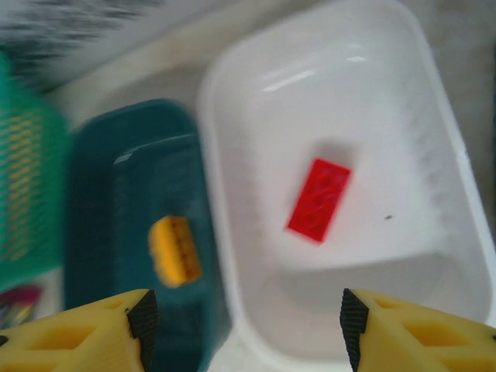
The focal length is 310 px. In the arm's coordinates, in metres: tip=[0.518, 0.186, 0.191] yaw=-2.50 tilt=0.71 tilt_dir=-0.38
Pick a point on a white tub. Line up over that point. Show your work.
White tub: at (338, 84)
Going straight down, the gripper lands at: (335, 258)
Error right in the picture ~ 0.010 m
Error up in the picture ~ 0.150 m
Picture right, in the arm's axes = (cos(yaw), sin(yaw)) = (cos(-2.50), sin(-2.50)) = (-0.801, -0.598)
Picture up, in the arm's axes = (-sin(yaw), cos(yaw)) = (0.598, -0.801)
Move = error right * picture right + error up * picture up = 0.010 * (-0.801, -0.598) + 0.150 * (0.598, -0.801) = (0.082, -0.126) m
Target = tip + move = (0.518, 0.186) + (0.082, -0.126) = (0.600, 0.060) m
Length of the move = sqrt(0.082**2 + (-0.126)**2) = 0.150 m
Lined up to begin with (within 0.02 m)? 0.150 >= 0.02, so no
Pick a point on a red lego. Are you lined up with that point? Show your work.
Red lego: at (328, 178)
Going straight down, the gripper lands at: (335, 258)
Error right in the picture ~ 0.000 m
Error up in the picture ~ 0.064 m
Picture right, in the arm's axes = (cos(yaw), sin(yaw)) = (cos(-2.50), sin(-2.50)) = (-0.801, -0.598)
Picture up, in the arm's axes = (-sin(yaw), cos(yaw)) = (0.598, -0.801)
Move = error right * picture right + error up * picture up = 0.000 * (-0.801, -0.598) + 0.064 * (0.598, -0.801) = (0.038, -0.051) m
Target = tip + move = (0.518, 0.186) + (0.038, -0.051) = (0.556, 0.135) m
Length of the move = sqrt(0.038**2 + (-0.051)**2) = 0.064 m
Lined up (within 0.02 m)? 0.064 >= 0.02, so no
